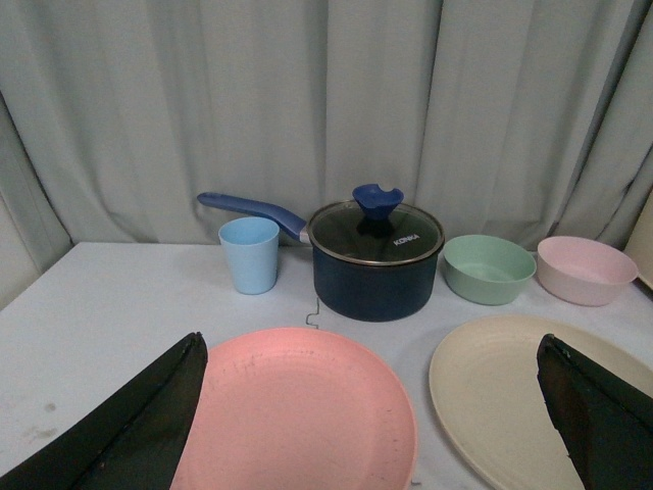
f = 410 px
**Question:** Would the light blue cup remain out ahead of the end effector after it moves 0.7 metres forward? (Y/N)
**Answer:** N

**Question:** Approach-axis distance from fingertips to the lid at pixel (409, 237), please. Reply in plain English.
**Answer:** Looks like 0.352 metres.

**Question:** does the tool need to go right to center on the cream plate at pixel (488, 400)
(Y/N)
**Answer:** Y

**Question:** In the gripper frame, where vertically is the pink plate at pixel (302, 408) compared with the gripper's line of pointing? Reply in plain English.
**Answer:** Jog 0.252 metres down.

**Question:** The pink plate at pixel (302, 408) is how far from the camera? Reply in plain English.
**Answer:** Looks like 0.384 metres.

**Question:** How far to the left or right of where the gripper is pointing is the lid at pixel (409, 237)? Reply in plain English.
**Answer:** 0.091 metres right, more or less.

**Question:** Robot self-check: advance 0.11 metres in gripper direction; still short of the cream plate at pixel (488, 400)? (Y/N)
**Answer:** Y

